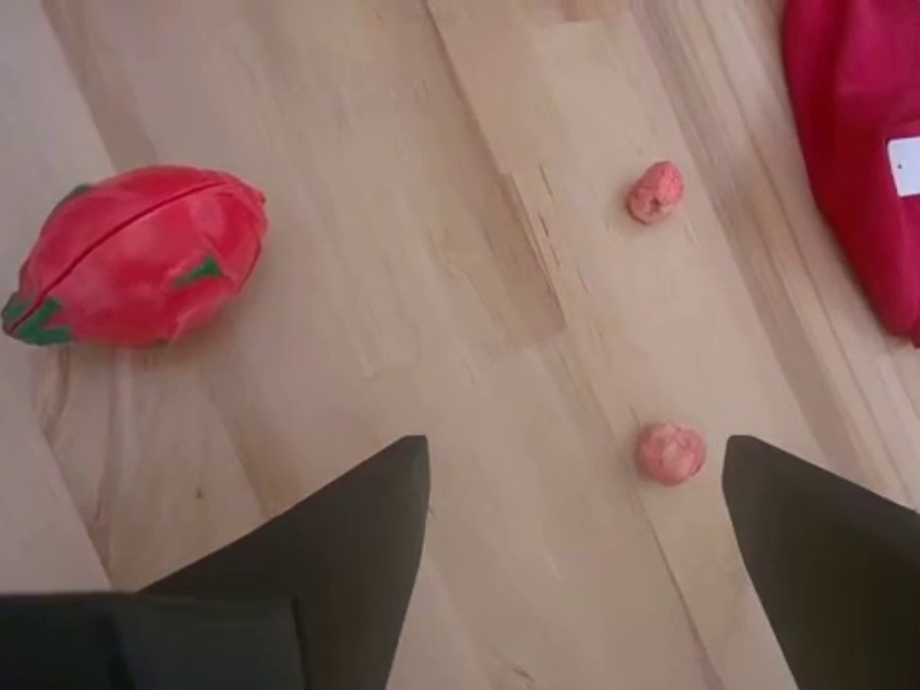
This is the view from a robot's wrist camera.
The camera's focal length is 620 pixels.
How far should I advance the hand so its fingertips are level with the large red oval fruit at pixel (142, 257)? In centimetres, please. A rough figure will do. Say it as you would aloud. Seven centimetres.
Which way is the large red oval fruit at pixel (142, 257), left or right of the gripper jaws? Left.
The large red oval fruit at pixel (142, 257) relative to the end effector axis, up/down, as seen from the wrist camera? In centimetres, please. A rough figure will do. Say it as you would aloud. Up by two centimetres.
